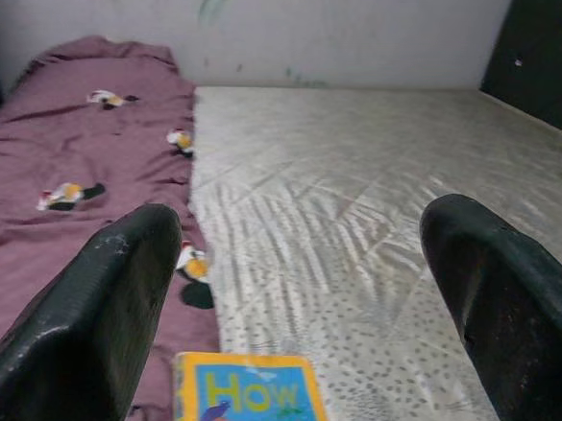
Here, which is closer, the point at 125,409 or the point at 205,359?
the point at 125,409

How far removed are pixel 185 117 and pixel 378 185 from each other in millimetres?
539

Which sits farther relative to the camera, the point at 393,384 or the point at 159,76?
the point at 159,76

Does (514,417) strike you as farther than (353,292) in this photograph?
No

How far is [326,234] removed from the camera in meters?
0.713

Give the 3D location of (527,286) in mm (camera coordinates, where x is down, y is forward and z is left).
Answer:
(13, 65, -41)

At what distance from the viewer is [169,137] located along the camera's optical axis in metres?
0.907

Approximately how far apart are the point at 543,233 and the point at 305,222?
0.479 m

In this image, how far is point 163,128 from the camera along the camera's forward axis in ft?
3.113

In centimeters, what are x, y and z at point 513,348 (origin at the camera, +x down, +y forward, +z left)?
(2.4, 6.9, -4.1)

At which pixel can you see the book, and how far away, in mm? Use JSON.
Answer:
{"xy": [249, 407], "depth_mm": 418}

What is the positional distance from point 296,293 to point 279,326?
0.067 metres

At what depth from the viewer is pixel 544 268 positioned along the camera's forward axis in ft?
0.220

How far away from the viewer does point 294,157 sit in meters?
0.957

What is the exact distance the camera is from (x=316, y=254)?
665 mm

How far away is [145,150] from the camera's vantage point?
33.93 inches

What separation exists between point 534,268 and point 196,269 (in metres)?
0.537

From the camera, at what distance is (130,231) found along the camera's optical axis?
7.8cm
